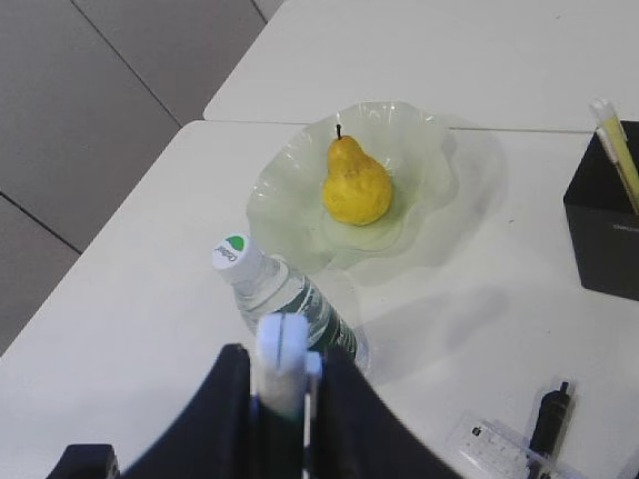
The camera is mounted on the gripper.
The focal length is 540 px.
Operator: For a two-finger grasp, how wide is the pear at [358, 183] (mm)? Roughly is fine.
Robot: 75
Operator: What's farther from the viewpoint: the black pen holder at [602, 222] or the pear at [358, 183]?
Robot: pear
Operator: Quick check: width of the plate at [291, 227] (mm)? Roughly is fine.
Robot: 212
Operator: How far does the plate at [291, 227] lie from the point of view of this shot (mm)? Roughly is fine.
Robot: 599
